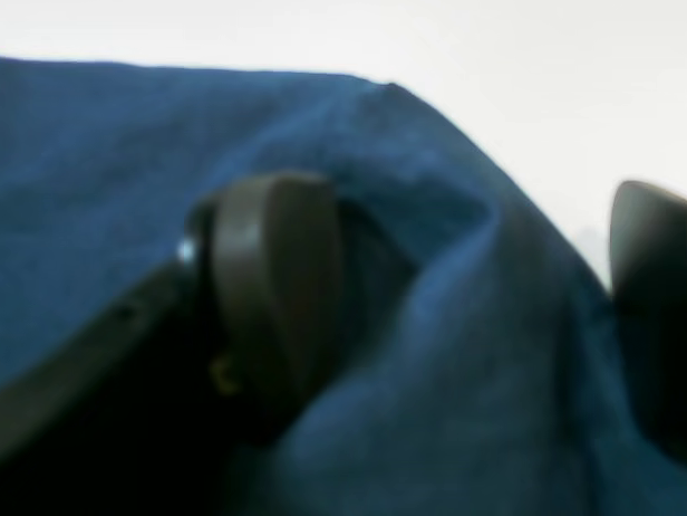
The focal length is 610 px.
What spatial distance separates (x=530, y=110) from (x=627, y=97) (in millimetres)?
19

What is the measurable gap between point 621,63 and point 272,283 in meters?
0.079

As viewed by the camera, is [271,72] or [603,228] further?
[271,72]

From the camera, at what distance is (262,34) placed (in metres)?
0.126

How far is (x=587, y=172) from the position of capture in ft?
0.349

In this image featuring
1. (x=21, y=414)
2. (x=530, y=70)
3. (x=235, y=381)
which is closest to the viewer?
(x=21, y=414)

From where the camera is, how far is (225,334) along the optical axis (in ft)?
0.287

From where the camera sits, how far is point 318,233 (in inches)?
3.81

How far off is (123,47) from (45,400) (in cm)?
8.2

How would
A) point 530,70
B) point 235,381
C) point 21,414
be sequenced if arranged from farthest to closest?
point 530,70 → point 235,381 → point 21,414

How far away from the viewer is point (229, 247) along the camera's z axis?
0.084 meters

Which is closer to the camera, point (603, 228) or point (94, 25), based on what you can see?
point (603, 228)

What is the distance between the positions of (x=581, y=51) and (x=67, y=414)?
10.2 cm

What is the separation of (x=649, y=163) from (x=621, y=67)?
2.0 centimetres

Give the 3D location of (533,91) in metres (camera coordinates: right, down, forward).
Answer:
(0.036, -0.032, 0.112)

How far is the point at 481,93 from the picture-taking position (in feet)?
0.374

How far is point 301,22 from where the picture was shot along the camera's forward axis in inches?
4.91

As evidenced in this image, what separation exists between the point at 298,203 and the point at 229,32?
0.052m

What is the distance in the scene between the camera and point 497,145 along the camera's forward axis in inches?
4.34

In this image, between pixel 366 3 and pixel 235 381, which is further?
pixel 366 3

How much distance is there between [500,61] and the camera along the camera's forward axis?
11.5 centimetres

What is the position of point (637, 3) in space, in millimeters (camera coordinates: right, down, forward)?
(58, -51, 113)

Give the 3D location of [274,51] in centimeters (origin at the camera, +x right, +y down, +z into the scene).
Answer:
(-1.2, -4.0, 12.5)
